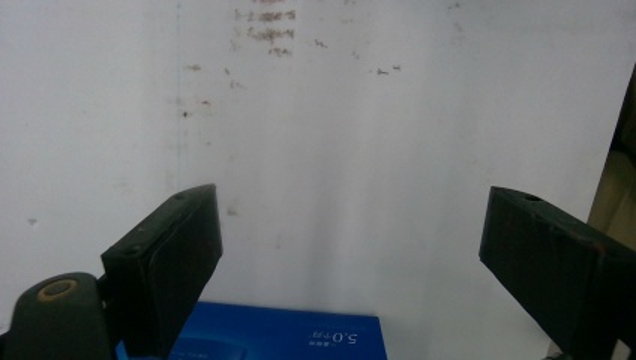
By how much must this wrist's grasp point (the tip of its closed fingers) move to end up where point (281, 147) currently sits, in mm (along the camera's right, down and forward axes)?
(-36, -30, 115)

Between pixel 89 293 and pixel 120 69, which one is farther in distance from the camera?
pixel 120 69

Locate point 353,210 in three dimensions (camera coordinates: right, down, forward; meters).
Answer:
(0.025, 0.022, 0.237)

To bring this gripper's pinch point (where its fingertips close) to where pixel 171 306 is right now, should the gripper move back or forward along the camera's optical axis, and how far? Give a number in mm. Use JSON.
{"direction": "back", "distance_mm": 44}

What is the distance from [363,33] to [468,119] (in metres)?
0.091

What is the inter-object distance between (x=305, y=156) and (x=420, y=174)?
82mm

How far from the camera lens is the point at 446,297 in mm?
250

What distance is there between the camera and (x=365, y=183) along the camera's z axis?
23.2 centimetres

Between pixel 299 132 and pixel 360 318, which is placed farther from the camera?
pixel 360 318

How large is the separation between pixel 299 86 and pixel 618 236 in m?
0.357

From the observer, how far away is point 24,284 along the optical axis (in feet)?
0.851

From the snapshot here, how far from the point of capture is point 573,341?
0.065 meters

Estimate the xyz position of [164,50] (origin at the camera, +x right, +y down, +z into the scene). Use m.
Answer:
(-0.104, -0.088, 0.217)

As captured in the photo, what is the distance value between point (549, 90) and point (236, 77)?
21.0 centimetres

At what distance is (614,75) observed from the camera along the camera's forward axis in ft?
0.699

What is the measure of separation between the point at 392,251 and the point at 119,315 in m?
0.204

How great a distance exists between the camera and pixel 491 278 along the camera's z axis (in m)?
0.246

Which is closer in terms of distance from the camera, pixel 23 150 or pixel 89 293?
pixel 89 293

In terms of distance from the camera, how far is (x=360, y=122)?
0.223 meters

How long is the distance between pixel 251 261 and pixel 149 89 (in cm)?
14.3

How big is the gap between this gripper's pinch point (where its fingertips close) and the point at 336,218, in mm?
126

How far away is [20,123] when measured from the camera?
0.759 feet

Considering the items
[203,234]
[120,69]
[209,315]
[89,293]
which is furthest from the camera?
[209,315]

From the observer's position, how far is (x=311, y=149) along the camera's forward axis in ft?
0.748

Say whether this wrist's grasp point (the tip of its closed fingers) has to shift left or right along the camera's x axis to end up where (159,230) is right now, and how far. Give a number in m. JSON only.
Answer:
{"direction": "left", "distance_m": 0.044}

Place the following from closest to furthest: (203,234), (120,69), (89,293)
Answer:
(89,293)
(203,234)
(120,69)

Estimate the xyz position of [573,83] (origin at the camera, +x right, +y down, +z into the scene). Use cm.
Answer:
(17.0, -6.5, 21.4)
